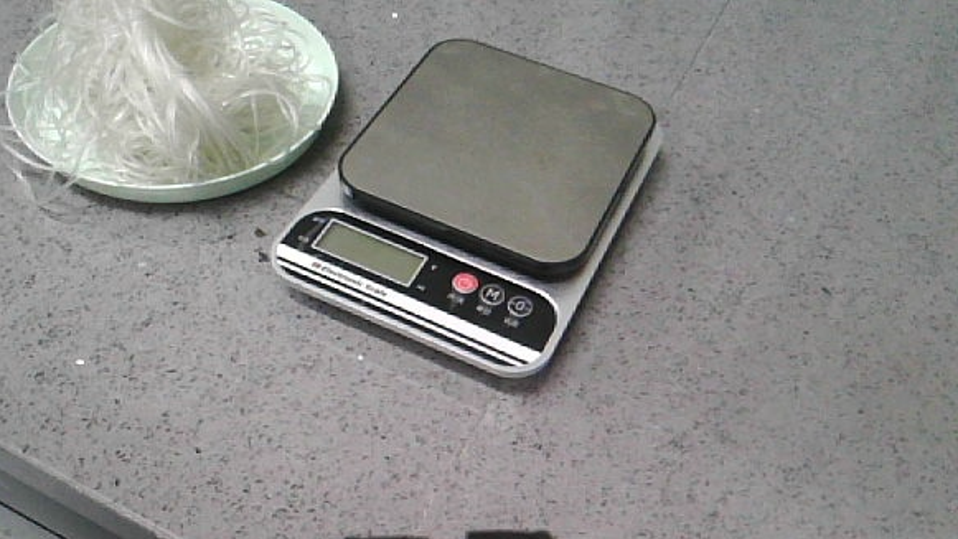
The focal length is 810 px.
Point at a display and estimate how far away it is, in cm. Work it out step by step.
Location: (363, 249)
Endpoints: (322, 234), (417, 272)
Span in pixels = sqrt((417 - 322)^2 + (272 - 234)^2) = 102 px
Actual span ≈ 5.3 cm
Depth = focal length * actual span / span in pixels = 810 * 5.3 / 102 = 42.1 cm
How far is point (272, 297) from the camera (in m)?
0.41
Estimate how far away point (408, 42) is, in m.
0.53
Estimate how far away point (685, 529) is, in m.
0.35
